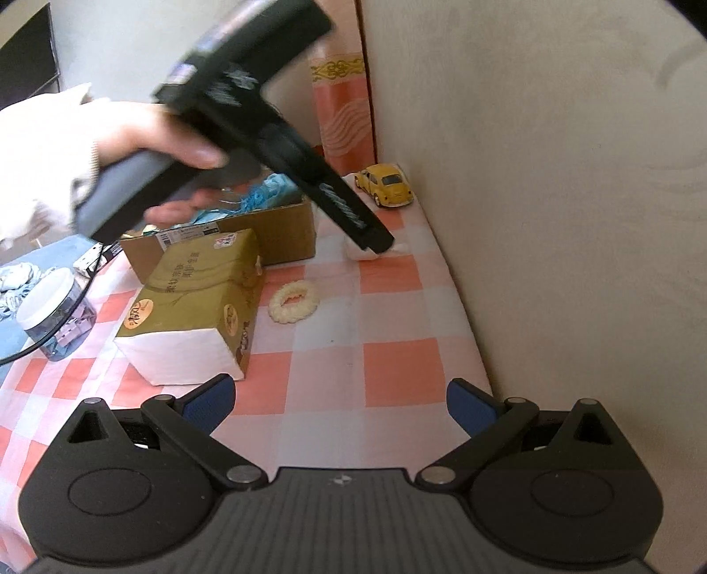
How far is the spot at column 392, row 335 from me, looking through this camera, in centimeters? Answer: 25.0 cm
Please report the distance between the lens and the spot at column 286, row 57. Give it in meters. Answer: 0.121 m
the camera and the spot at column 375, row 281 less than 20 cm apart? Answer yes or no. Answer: No
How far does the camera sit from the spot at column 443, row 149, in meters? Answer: 0.275 m
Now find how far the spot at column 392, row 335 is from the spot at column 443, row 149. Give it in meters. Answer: 0.181 m
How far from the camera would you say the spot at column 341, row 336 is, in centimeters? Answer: 25.5 cm
